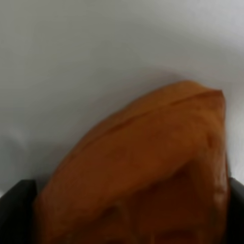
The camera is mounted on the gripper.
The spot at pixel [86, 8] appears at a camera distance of 0.087 metres.
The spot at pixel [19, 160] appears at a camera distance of 0.112 metres.
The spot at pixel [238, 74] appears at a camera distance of 0.093 metres.
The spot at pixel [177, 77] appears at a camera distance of 0.095 metres.
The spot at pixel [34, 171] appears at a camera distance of 0.114 metres.
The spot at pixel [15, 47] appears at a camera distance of 0.091 metres.
